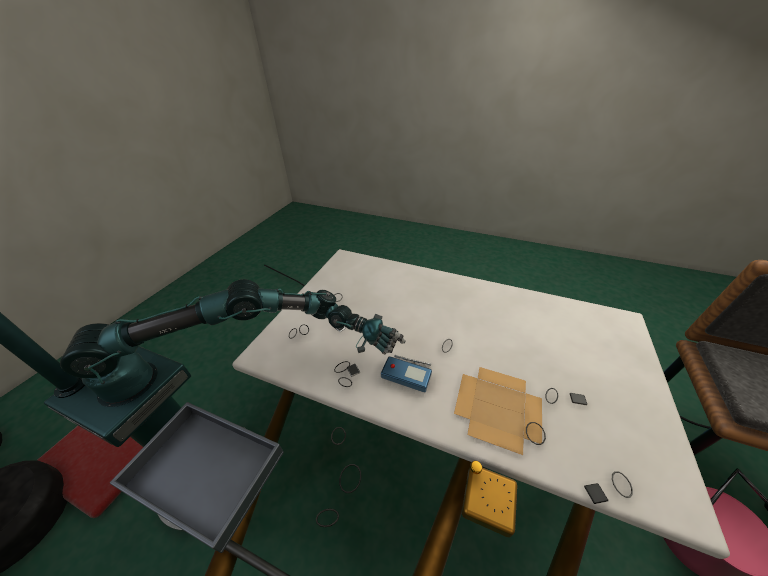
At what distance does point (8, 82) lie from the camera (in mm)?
1643

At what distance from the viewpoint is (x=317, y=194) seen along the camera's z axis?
3.913 metres

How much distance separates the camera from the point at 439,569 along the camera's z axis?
2.597 ft

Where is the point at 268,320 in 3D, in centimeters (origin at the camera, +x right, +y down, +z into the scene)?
(-92.3, 26.0, 238.4)

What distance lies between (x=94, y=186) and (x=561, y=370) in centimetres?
305.4

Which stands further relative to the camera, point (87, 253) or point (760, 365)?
point (87, 253)

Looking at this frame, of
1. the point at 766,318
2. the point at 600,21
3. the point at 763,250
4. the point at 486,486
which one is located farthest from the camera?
the point at 763,250

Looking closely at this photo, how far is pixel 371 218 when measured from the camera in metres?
3.712

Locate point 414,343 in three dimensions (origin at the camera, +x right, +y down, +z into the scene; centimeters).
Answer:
(13.0, 23.6, 126.8)

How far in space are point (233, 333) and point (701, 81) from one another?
3843 mm

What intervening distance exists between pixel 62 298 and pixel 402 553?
2.664 metres

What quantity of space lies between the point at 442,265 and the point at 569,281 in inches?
45.01

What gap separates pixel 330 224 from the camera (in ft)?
11.830

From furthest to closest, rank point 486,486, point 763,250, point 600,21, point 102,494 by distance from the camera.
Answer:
point 763,250 > point 600,21 > point 102,494 > point 486,486

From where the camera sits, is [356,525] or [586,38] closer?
[356,525]

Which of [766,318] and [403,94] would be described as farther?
[403,94]

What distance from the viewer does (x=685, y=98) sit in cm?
218.0

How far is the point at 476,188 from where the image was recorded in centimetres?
311.5

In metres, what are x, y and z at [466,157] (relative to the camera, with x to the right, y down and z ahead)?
(0.821, -1.299, 2.970)

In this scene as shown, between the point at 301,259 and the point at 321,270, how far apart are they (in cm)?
146.0

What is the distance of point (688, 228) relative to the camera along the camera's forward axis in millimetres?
2645

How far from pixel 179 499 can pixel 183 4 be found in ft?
11.016

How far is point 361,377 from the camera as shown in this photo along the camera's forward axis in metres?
1.144
